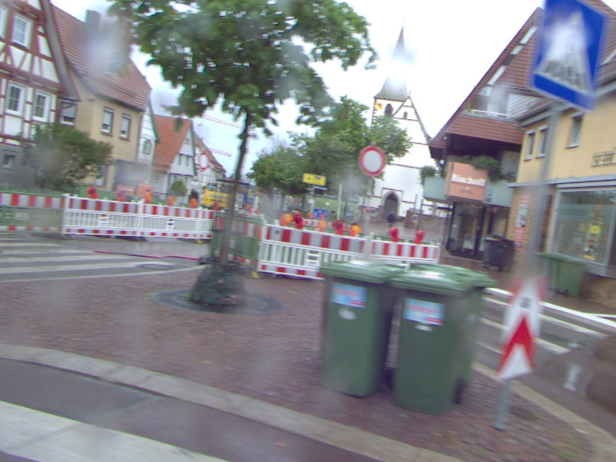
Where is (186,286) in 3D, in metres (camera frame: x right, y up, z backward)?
(-1.94, -0.88, -8.97)

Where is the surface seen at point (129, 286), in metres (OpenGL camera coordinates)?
(-2.64, -0.81, -8.40)

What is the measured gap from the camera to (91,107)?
2922 cm

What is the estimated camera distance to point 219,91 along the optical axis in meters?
7.82

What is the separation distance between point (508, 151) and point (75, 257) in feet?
68.8

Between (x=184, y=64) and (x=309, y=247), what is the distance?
469cm

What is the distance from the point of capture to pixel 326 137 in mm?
8397

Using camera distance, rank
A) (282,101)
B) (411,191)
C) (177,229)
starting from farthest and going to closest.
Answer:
(411,191) → (177,229) → (282,101)

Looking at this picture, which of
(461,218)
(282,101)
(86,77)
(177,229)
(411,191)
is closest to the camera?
(282,101)

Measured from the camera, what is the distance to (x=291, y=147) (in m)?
31.7

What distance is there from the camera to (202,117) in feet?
25.8

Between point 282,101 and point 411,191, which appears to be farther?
point 411,191

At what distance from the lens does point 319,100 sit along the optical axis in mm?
6979

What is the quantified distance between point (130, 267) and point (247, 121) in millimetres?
4471

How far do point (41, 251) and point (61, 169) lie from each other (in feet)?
43.2

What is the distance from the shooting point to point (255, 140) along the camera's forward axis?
7.80m

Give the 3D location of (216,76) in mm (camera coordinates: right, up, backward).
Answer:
(-1138, 1904, -6913)

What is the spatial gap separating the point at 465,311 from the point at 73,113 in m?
29.5

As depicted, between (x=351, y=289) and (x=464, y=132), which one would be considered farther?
(x=464, y=132)

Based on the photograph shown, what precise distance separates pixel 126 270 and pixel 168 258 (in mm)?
2422

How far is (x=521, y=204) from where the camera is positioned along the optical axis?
67.5 feet

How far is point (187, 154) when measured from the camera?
7202 centimetres

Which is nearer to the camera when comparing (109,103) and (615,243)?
(615,243)
